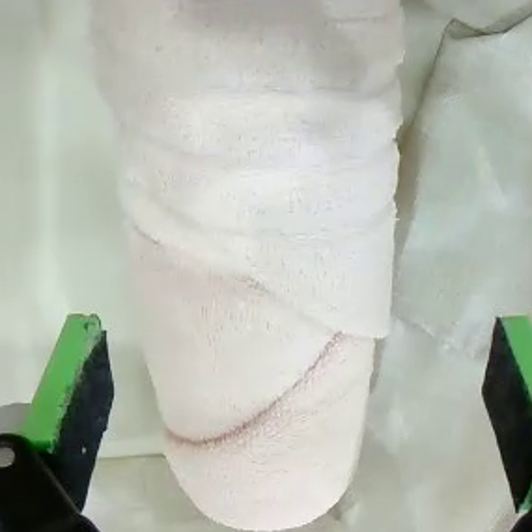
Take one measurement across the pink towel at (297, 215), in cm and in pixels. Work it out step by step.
Actual size ≈ 7.1 cm
Edges: (126, 215), (394, 215)
Size in pixels = 394 − 126 = 268 px
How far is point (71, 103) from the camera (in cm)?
20.4
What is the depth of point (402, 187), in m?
0.253
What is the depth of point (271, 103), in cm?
14.5
